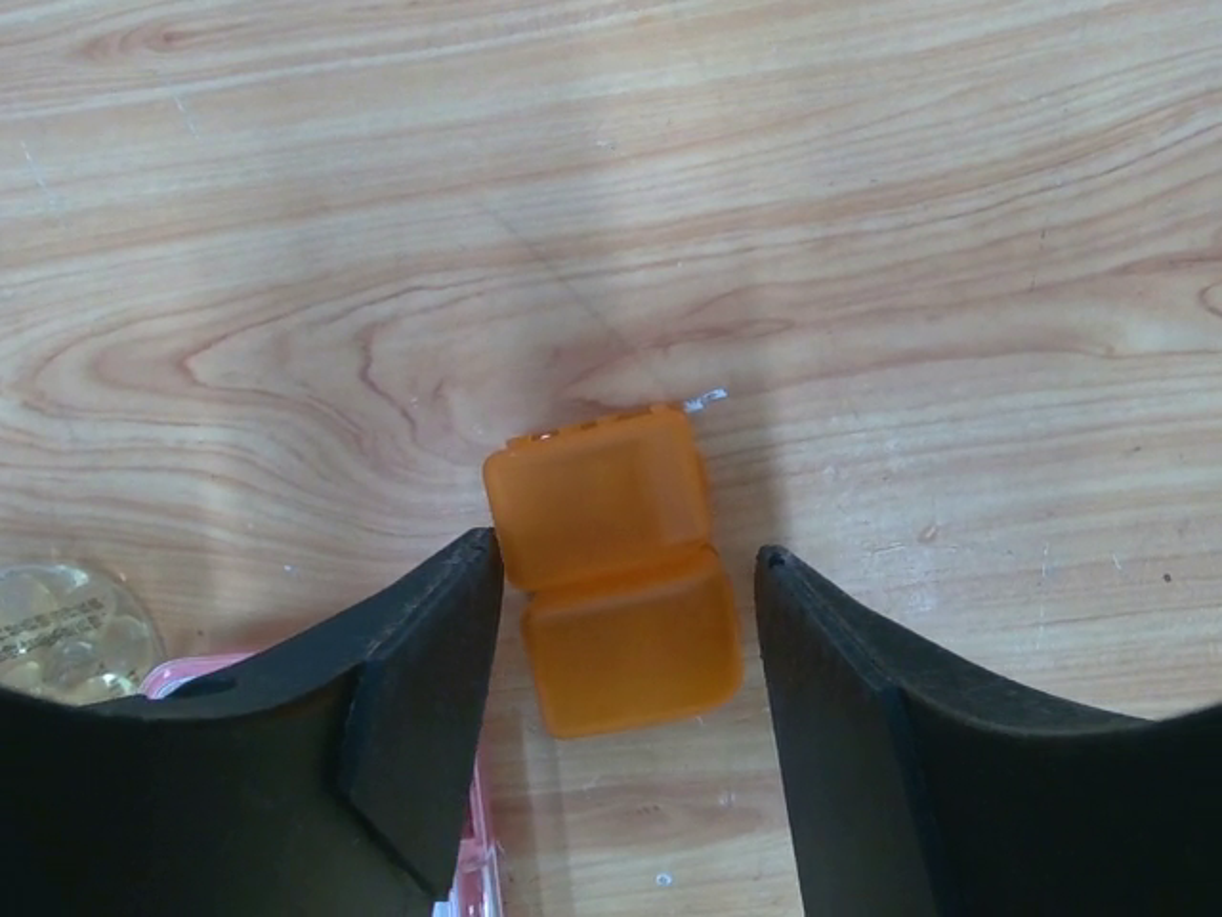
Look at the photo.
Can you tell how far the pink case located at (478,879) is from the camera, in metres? ~0.150 m
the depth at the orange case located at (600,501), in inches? ~5.2 in
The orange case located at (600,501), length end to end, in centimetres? ~5.6 cm
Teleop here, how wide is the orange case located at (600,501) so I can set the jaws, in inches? ~1.3 in
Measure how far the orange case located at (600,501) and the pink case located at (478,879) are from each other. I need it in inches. ~3.3 in
